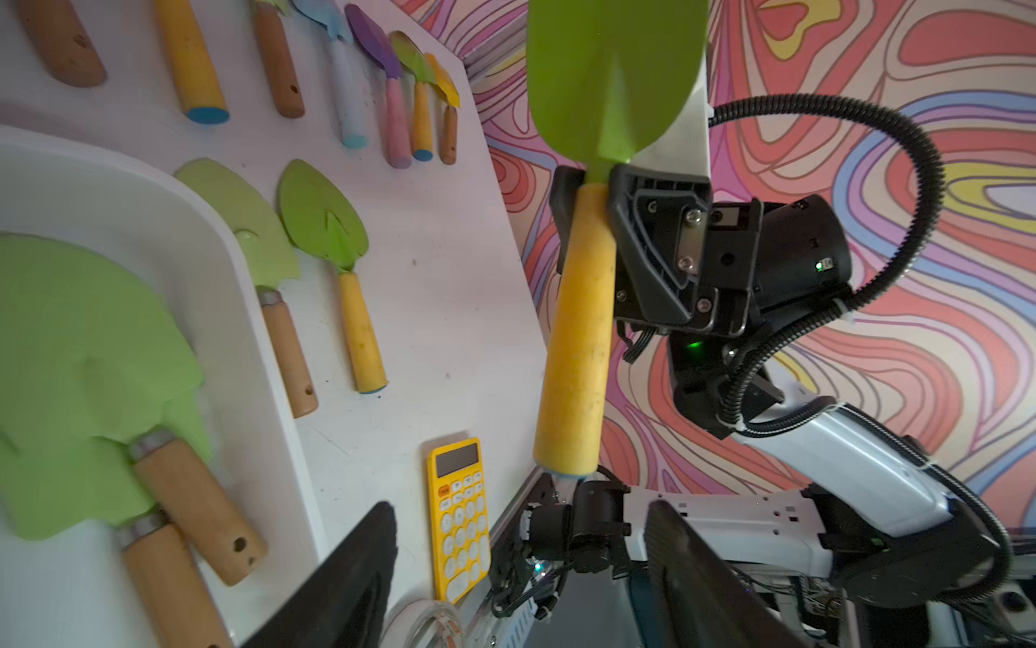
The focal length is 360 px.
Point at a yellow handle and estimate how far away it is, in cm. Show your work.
Location: (566, 451)
Endpoints: (552, 325), (611, 332)
Span in the image = sqrt((611 - 552)**2 + (332 - 325)**2) = 59 px
True span ~ 2.2 cm
Depth = focal length * true span / span in the image = 360 * 2.2 / 59 = 13.4 cm
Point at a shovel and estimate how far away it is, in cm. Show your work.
Location: (321, 221)
Endpoints: (295, 160), (380, 353)
Span in the image = sqrt((380 - 295)**2 + (353 - 160)**2) = 211 px
True span ~ 17.9 cm
Depth = focal length * true span / span in the image = 360 * 17.9 / 211 = 30.5 cm
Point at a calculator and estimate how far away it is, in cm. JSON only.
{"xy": [458, 516], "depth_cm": 37.2}
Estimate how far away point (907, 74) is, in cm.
49.0
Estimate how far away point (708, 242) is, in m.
0.17
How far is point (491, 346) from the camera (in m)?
0.54
